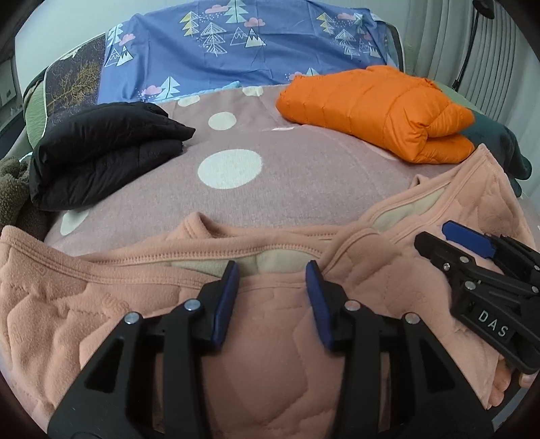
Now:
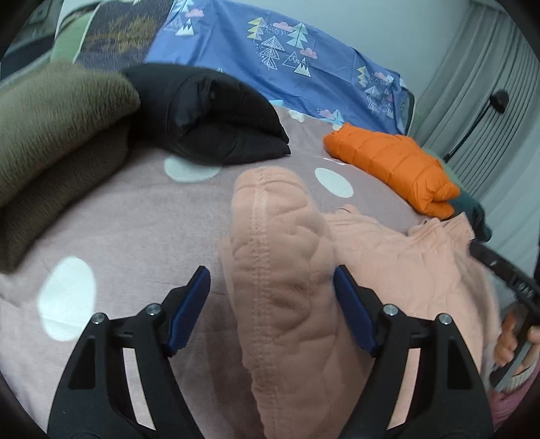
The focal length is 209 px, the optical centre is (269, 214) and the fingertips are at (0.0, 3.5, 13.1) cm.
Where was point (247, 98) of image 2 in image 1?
[87, 131]
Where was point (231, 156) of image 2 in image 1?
[88, 196]
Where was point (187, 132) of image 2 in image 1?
[40, 200]
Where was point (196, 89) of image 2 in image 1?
[33, 163]
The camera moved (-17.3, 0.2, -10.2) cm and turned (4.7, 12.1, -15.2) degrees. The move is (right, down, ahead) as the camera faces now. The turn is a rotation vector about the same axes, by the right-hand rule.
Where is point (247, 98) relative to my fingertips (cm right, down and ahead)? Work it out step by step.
Same point in image 1: (87, 131)
Lens distortion: too large to triangulate
Estimated depth ≈ 21.5 cm
Right of the camera ≈ -2.6 cm
Down from the camera ≈ -13.5 cm
From the fingertips = (right, down, depth) - fingertips = (-2.6, -13.5, 21.5) - (0.0, 3.5, 13.1) = (-2.6, -17.0, 8.4) cm
Would the fingertips close on that exact spot? no
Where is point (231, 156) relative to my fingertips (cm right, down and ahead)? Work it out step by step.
Same point in image 1: (88, 196)
Lens distortion: too large to triangulate
Estimated depth ≈ 22.4 cm
Right of the camera ≈ -4.3 cm
Down from the camera ≈ -6.5 cm
From the fingertips = (right, down, depth) - fingertips = (-4.3, -6.5, 22.4) - (0.0, 3.5, 13.1) = (-4.3, -10.0, 9.3) cm
Would the fingertips close on that exact spot? no
